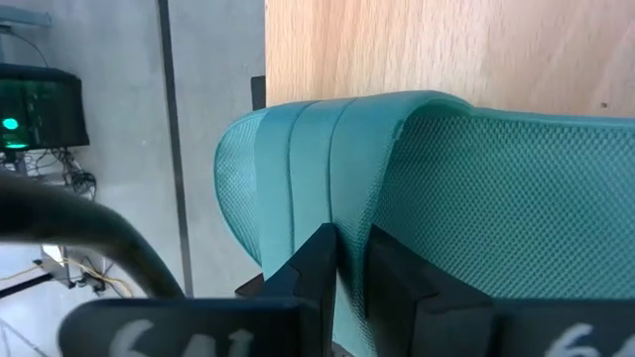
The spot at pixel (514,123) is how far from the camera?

4.3 inches

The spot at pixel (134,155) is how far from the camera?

74.9 inches

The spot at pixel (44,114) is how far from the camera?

76.8 inches

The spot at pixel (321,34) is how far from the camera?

6.6 inches

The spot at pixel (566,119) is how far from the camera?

4.1 inches

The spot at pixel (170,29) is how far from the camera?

61.4 inches

